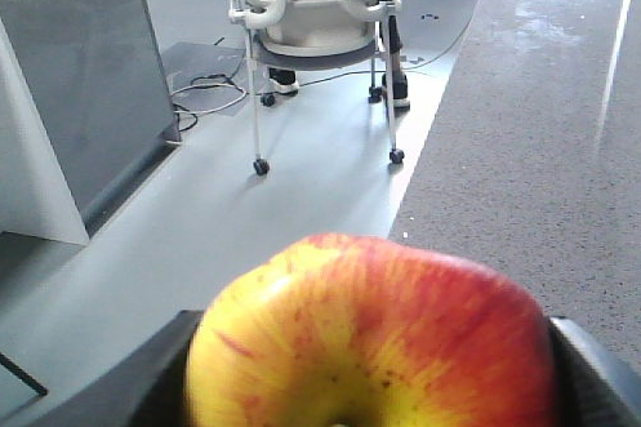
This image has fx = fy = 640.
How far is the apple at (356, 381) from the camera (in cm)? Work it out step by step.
Real size ≈ 5.8 cm
Edges: (186, 381), (553, 381)
Apparent size = 553 - 186 = 367 px
Distance = focal length × real size / apparent size = 640 × 5.8 / 367 = 10.1 cm
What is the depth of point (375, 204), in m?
2.22
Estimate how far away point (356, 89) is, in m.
2.91
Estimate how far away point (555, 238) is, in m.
0.75
